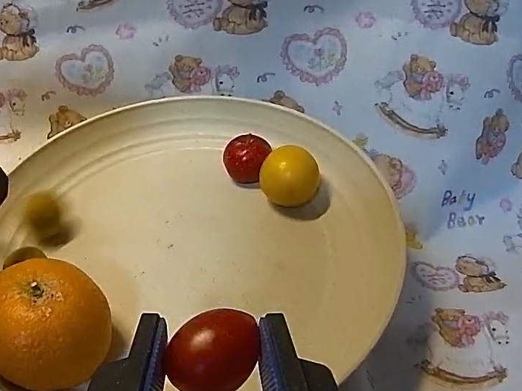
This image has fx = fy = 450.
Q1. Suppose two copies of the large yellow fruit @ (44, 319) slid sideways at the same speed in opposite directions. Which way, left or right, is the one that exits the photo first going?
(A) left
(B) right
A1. (A) left

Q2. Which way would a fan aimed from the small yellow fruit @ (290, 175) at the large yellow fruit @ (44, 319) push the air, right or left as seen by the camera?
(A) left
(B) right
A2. (A) left

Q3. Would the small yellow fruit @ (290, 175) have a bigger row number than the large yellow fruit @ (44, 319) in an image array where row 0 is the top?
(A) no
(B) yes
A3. (A) no

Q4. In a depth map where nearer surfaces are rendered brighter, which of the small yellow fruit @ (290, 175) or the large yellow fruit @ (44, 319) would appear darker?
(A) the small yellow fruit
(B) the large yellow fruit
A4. (A) the small yellow fruit

